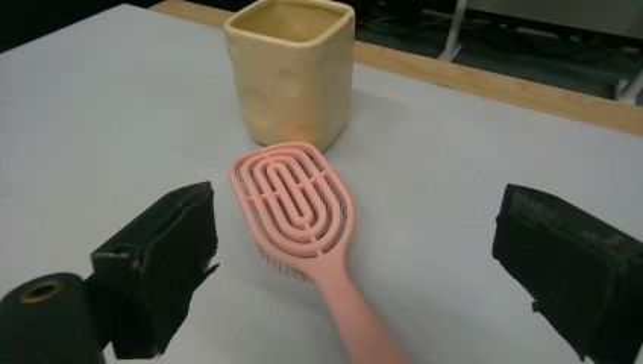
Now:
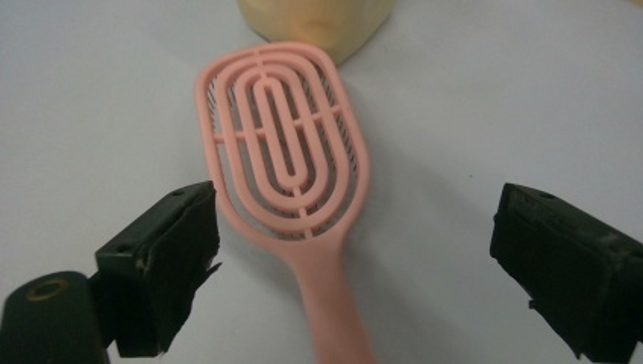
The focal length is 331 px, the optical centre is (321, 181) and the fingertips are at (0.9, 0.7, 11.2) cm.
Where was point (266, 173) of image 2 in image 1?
[284, 217]
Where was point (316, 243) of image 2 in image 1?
[326, 258]
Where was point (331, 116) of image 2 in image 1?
[322, 177]
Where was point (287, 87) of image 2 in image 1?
[289, 167]
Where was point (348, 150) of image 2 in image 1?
[337, 197]
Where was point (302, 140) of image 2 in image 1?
[305, 194]
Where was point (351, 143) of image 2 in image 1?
[338, 192]
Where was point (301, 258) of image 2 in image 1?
[317, 269]
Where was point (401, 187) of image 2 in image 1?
[377, 224]
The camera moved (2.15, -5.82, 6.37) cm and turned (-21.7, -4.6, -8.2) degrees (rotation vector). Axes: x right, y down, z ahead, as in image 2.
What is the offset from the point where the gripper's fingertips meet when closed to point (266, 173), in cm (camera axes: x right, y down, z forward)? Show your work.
Same point in image 1: (284, 217)
Lens distortion: small
Without the rotation = (284, 217) rotated by (21.7, 4.6, 8.2) degrees = (315, 86)
Shift in y = 86 - 173 = -87 px
Pixels from centre = 86 - 181 = -95 px
Depth = (focal length * move down - pixels from centre * move ahead) / shift = (331 * (-5.82) - (-95) * 6.37) / (-87) = (-1926.42 - (-605.15)) / (-87) = -1321.27 / (-87) = 15.2 cm
Right of the camera = (x - centre x) * depth / focal length = (266 - 321) * 15.2 / 331 = -2.5 cm
Down from the camera = (y - centre y) * depth / focal length = (173 - 181) * 15.2 / 331 = -0.4 cm
From the fingertips = (right, down, depth) - fingertips = (-2.5, -0.4, 15.2) - (0.9, 0.7, 11.2) = (-3.4, -1.1, 4.0) cm
Between the fingers? no
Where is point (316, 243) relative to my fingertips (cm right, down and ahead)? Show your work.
Same point in image 1: (326, 258)
Lens distortion: small
Without the rotation = (326, 258) rotated by (21.7, 4.6, 8.2) degrees = (351, 133)
Shift in y = 133 - 243 = -110 px
Pixels from centre = 133 - 181 = -48 px
Depth = (focal length * move down - pixels from centre * move ahead) / shift = (331 * (-5.82) - (-48) * 6.37) / (-110) = (-1926.42 - (-305.76)) / (-110) = -1620.66 / (-110) = 14.7 cm
Right of the camera = (x - centre x) * depth / focal length = (316 - 321) * 14.7 / 331 = -0.2 cm
Down from the camera = (y - centre y) * depth / focal length = (243 - 181) * 14.7 / 331 = 2.8 cm
From the fingertips = (right, down, depth) - fingertips = (-0.2, 2.8, 14.7) - (0.9, 0.7, 11.2) = (-1.1, 2.1, 3.5) cm
Between the fingers? no
